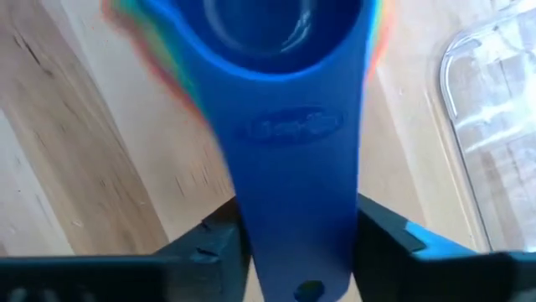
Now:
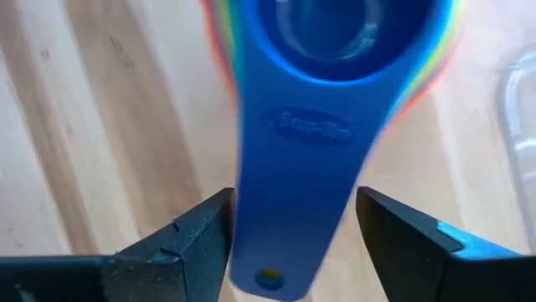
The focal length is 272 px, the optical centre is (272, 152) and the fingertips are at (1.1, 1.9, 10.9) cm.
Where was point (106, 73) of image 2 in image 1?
[19, 86]
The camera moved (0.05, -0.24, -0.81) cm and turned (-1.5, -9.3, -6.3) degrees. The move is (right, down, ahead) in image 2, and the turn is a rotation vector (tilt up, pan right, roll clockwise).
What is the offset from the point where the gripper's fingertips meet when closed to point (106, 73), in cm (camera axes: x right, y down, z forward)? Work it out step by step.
Match in image 1: (19, 86)
Lens distortion: small
Without the rotation = (19, 86) rotated by (1.5, 9.3, 6.3) degrees = (97, 65)
Parallax in x = 97 - 106 = -9 px, too small to triangulate
Depth ≈ 14.9 cm
Right of the camera = (x - centre x) * depth / focal length = (106 - 272) * 14.9 / 272 = -9.1 cm
Down from the camera = (y - centre y) * depth / focal length = (73 - 152) * 14.9 / 272 = -4.3 cm
From the fingertips = (right, down, depth) - fingertips = (-9.1, -4.3, 14.9) - (1.1, 1.9, 10.9) = (-10.2, -6.2, 4.0) cm
Between the fingers? no
